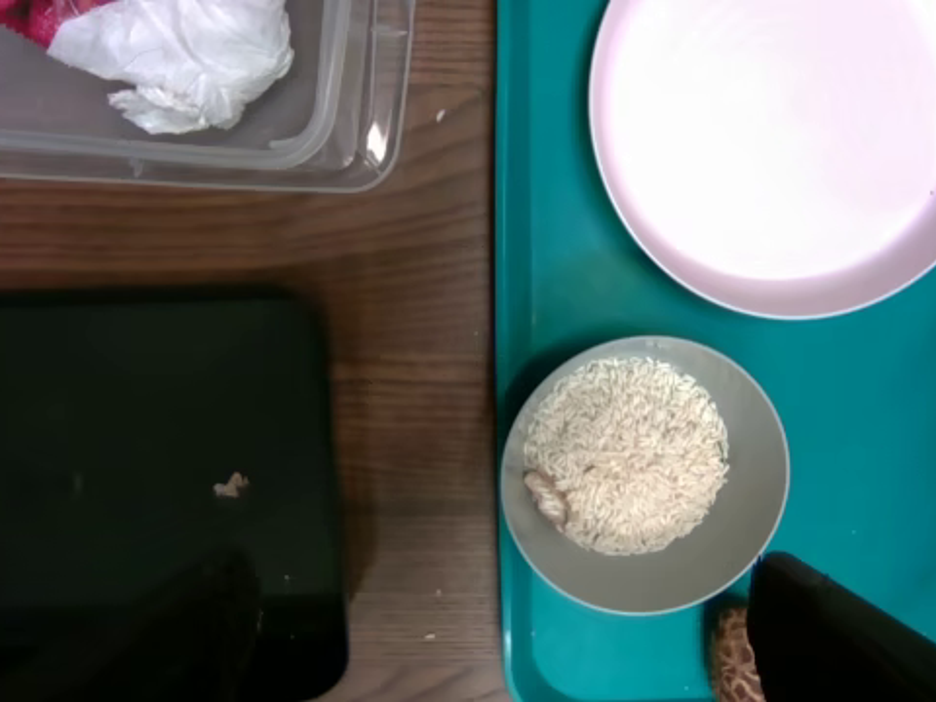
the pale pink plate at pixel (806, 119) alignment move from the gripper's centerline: 13.6 centimetres right; 4.2 centimetres up
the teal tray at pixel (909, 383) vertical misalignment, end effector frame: 7.7 centimetres down
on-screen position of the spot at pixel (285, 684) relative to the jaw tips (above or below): below
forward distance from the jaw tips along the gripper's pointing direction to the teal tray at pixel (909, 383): 20.1 centimetres
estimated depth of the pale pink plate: 28.5 centimetres
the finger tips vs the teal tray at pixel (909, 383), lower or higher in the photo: lower
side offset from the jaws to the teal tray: 19.8 centimetres right
